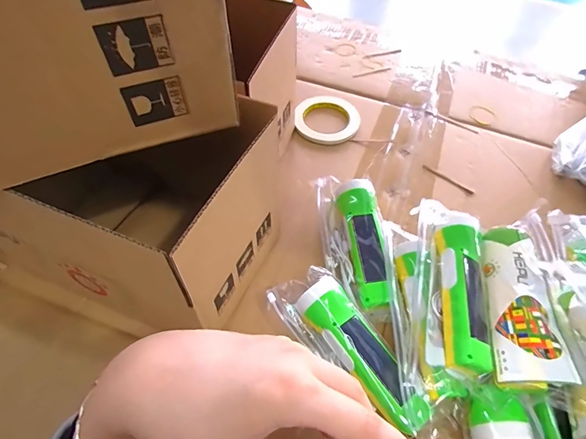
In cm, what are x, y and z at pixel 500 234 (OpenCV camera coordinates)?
(23.8, 1.8, 41.8)

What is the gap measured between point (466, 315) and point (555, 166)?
384 mm

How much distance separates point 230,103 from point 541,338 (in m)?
0.350

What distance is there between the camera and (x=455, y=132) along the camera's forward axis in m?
0.630

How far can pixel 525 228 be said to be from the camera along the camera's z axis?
43.5cm

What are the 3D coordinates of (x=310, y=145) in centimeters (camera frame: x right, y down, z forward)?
(3.0, -12.0, 61.2)

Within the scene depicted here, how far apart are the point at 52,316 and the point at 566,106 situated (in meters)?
0.909

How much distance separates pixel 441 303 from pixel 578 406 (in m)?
0.143

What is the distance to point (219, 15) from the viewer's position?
0.253 metres

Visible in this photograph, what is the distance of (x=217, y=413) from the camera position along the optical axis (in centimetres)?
18.3

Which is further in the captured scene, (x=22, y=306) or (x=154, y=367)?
(x=22, y=306)

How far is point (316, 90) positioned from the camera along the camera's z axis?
696 millimetres

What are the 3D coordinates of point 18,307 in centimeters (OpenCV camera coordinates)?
(-31.4, 10.1, 45.0)

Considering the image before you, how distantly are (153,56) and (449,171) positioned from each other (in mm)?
463

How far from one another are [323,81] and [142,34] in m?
0.507

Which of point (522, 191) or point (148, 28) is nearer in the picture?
point (148, 28)

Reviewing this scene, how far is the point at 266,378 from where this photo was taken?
0.190 meters

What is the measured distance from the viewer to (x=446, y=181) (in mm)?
563

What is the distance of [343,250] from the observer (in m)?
0.477

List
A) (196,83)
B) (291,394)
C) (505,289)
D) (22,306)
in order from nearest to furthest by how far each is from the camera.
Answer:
(291,394), (196,83), (505,289), (22,306)

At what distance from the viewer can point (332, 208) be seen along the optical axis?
50.4cm

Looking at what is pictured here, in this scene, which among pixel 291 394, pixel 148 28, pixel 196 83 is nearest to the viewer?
pixel 291 394

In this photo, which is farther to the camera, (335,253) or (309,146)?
(309,146)
